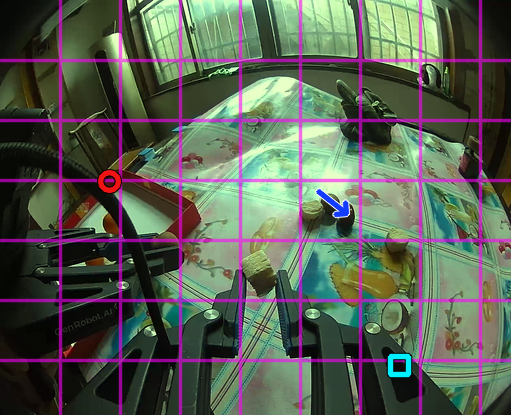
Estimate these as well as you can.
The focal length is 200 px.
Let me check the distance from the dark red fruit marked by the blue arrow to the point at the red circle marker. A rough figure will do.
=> 429 mm
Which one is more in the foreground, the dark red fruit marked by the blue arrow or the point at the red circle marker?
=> The dark red fruit marked by the blue arrow
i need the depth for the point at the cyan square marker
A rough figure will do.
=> 44 mm
